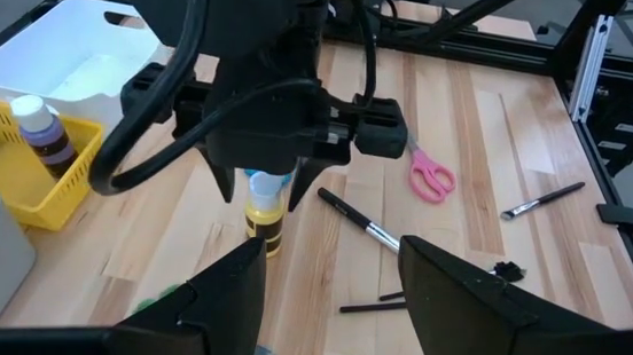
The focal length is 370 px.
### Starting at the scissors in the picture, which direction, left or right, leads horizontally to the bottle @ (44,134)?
Left

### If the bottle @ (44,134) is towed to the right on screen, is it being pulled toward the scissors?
Yes

